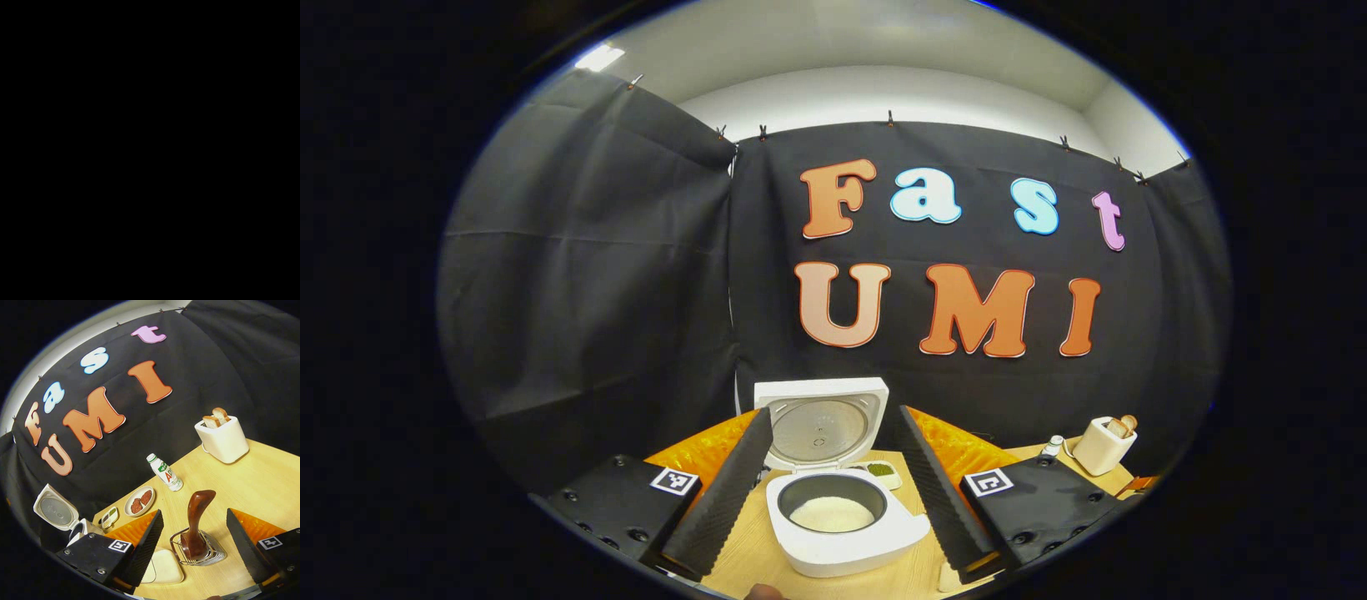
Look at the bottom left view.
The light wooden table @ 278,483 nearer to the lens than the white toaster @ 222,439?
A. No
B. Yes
B. Yes
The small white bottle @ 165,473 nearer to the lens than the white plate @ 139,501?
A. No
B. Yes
B. Yes
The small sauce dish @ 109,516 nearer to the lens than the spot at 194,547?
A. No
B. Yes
A. No
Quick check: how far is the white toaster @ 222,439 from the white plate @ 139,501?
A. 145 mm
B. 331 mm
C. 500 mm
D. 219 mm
C. 500 mm
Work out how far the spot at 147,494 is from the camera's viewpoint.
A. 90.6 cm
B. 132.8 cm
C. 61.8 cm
C. 61.8 cm
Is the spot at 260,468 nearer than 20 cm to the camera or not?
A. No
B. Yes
A. No
